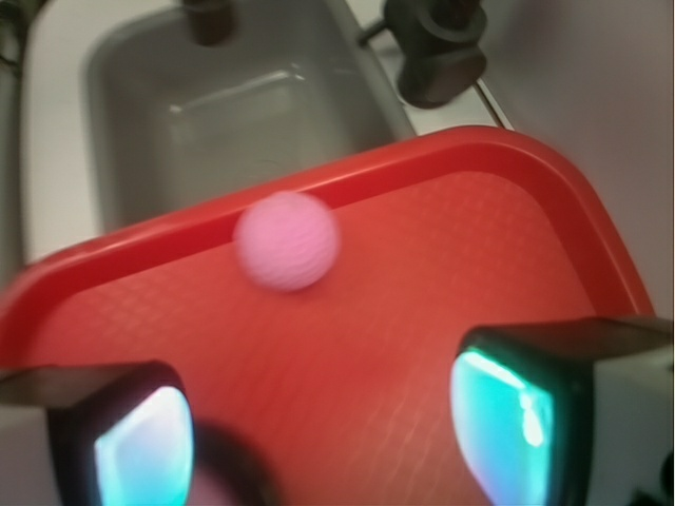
Check which of the spot at pixel x=287, y=249 and the spot at pixel x=226, y=275 is farther from the camera.
[a] the spot at pixel x=226, y=275 [b] the spot at pixel x=287, y=249
Answer: [a]
Need depth of the spot at pixel x=447, y=297 from the camera.
[a] 8.8 cm [b] 14.9 cm [c] 5.2 cm [d] 25.2 cm
Answer: [b]
Camera-to-spot at pixel x=621, y=224 range?
[a] 14.4 cm [b] 26.3 cm [c] 7.9 cm
Answer: [a]
